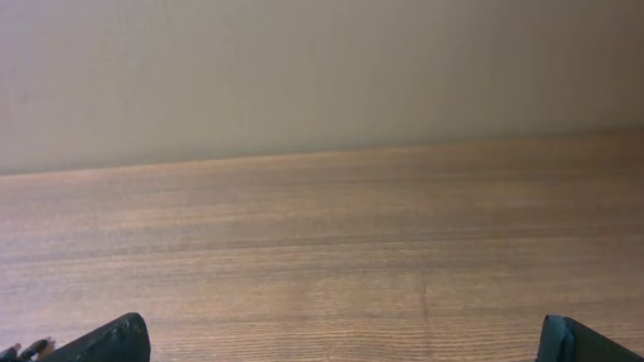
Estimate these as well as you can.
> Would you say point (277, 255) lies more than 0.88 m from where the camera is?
No
